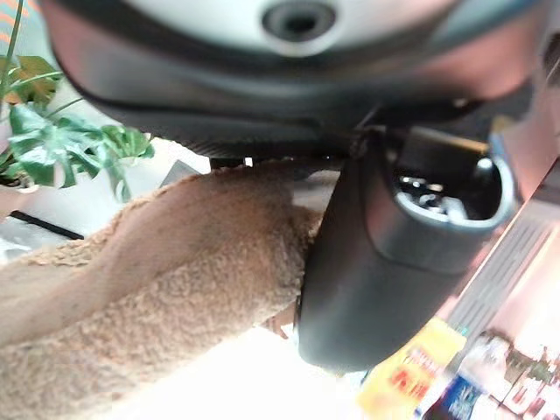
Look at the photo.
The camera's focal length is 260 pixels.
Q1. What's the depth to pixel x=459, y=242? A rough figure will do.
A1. 62 mm

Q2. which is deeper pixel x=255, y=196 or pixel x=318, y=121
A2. Pixel x=255, y=196

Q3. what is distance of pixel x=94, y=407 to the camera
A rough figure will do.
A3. 75 mm

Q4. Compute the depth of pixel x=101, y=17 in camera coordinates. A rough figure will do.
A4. 44 mm

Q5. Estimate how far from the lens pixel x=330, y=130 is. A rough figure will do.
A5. 63 mm

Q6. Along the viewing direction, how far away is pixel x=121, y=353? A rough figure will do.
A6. 77 mm

